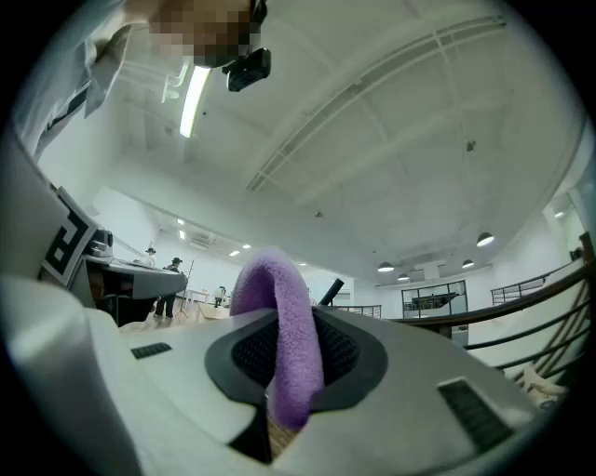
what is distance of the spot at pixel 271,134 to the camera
about 2.05 meters

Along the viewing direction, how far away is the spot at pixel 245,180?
about 2.87 meters

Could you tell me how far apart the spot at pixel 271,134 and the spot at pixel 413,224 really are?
about 4.49 meters

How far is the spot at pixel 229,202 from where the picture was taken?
about 2.83 meters

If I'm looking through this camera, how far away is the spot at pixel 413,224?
about 3.64 meters

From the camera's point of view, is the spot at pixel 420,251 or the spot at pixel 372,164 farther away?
the spot at pixel 420,251

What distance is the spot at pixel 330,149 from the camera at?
about 2.33 meters

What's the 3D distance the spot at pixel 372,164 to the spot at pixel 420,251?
about 4.92 meters

